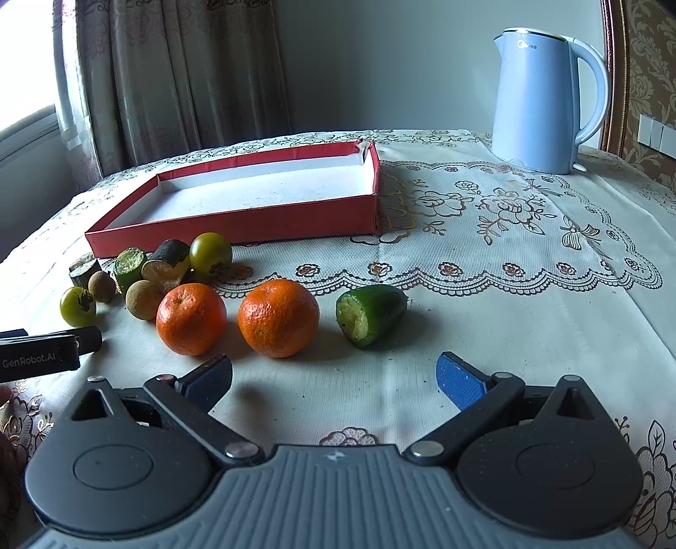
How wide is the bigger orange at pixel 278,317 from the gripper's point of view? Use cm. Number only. 4
